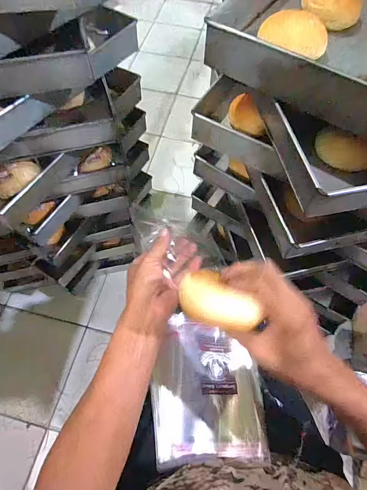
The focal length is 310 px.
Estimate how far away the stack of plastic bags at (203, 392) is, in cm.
49.0
